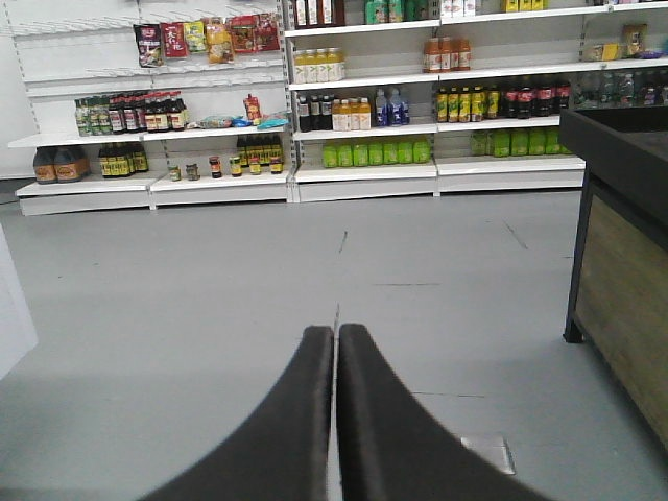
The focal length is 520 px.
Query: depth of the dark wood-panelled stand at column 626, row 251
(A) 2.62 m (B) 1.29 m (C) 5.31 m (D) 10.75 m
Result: B
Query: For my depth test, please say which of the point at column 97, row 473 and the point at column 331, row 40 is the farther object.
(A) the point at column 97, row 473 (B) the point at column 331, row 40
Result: B
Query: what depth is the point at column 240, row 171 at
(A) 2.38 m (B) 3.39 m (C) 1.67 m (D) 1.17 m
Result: B
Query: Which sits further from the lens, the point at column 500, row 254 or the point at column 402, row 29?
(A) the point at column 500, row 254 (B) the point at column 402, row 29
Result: B
